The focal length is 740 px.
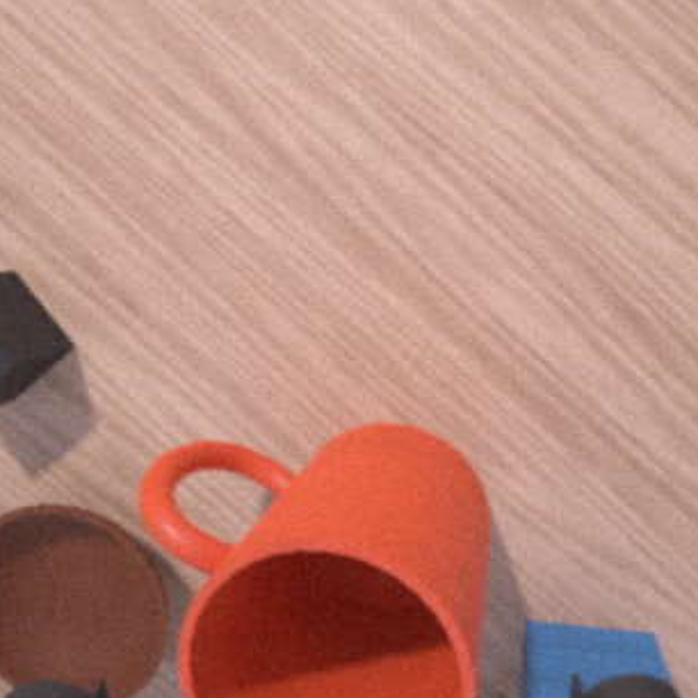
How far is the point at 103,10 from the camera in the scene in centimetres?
27.3

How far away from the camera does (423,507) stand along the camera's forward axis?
20.8 cm

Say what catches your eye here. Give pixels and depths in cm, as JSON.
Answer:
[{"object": "mug", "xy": [334, 630], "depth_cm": 26.2}, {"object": "bowl", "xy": [65, 601], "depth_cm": 31.5}]

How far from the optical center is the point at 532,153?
24.8cm

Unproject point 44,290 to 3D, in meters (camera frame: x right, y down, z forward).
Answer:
(-0.116, -0.022, 0.297)

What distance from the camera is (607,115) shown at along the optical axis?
24.1cm

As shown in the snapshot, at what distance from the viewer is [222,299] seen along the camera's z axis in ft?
0.923

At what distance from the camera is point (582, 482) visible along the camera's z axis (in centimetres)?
26.3

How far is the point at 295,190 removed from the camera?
268mm

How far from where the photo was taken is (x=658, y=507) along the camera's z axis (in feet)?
0.846
